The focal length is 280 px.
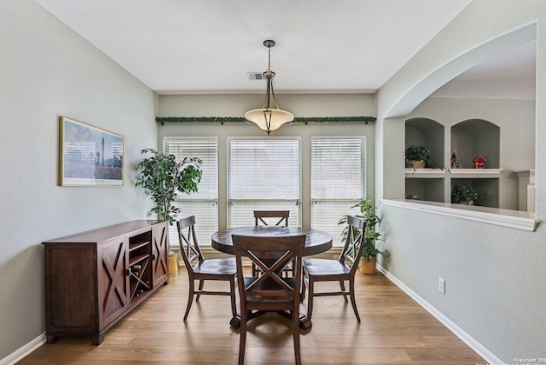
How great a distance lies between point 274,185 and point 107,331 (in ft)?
9.16

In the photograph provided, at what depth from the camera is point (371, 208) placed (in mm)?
4303

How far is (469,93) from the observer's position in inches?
160

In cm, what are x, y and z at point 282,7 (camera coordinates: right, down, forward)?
(8, -144, 227)

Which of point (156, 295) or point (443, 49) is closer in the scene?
point (443, 49)

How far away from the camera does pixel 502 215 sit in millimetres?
1872

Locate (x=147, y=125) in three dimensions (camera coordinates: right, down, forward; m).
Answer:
(-1.86, -0.84, 4.07)

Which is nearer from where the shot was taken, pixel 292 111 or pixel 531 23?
pixel 531 23

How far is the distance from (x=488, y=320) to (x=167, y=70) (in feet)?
13.4

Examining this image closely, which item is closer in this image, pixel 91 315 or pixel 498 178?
pixel 91 315

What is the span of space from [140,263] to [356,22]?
326cm

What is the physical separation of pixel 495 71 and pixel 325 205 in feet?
9.03

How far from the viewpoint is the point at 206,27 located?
2.53 meters

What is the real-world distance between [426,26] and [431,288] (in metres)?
2.49

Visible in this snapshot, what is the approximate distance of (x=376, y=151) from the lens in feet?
14.2

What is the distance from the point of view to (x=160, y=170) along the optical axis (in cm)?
367

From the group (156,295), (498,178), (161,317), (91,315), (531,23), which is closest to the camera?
(531,23)

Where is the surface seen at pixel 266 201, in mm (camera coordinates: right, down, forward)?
(-97, 299, 4421)

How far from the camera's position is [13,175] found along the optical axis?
78.6 inches

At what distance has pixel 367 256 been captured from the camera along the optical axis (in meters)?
3.87

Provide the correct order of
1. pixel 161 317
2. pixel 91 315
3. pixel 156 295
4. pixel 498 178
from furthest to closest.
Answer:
pixel 498 178 → pixel 156 295 → pixel 161 317 → pixel 91 315

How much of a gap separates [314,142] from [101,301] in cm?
340

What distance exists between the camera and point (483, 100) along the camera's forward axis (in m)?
4.22
